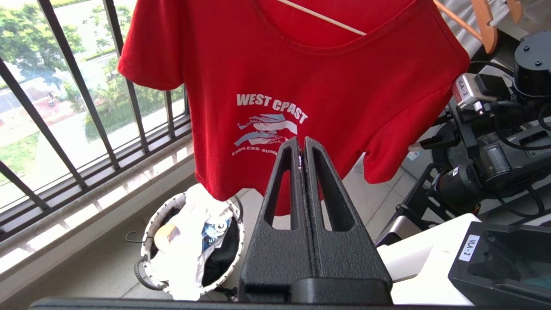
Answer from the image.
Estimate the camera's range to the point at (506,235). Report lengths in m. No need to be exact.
Approx. 0.31 meters
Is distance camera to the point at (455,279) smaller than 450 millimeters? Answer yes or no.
Yes
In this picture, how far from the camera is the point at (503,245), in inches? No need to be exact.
Approx. 12 inches
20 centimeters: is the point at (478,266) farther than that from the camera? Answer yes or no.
Yes
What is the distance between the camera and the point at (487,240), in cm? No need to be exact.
Approx. 32 centimeters
